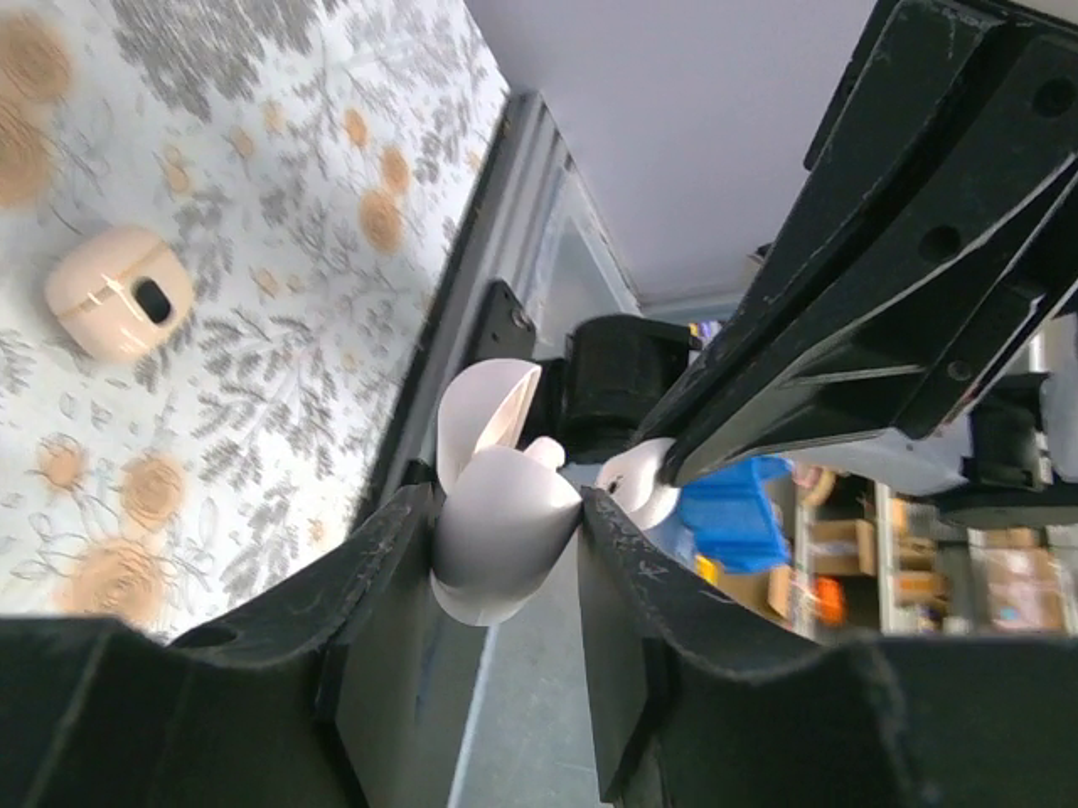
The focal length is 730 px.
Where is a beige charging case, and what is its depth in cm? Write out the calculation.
Position in the image: (118, 290)
Opposite edges: (70, 333), (175, 254)
Apparent size = √((175 - 70)² + (333 - 254)²) = 131 px
Physical size ≈ 5.1 cm
Distance from the camera = focal length · physical size / apparent size = 730 · 5.1 / 131 = 28.4 cm
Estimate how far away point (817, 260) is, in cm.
17.0
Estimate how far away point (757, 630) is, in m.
0.08
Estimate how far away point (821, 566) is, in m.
3.73
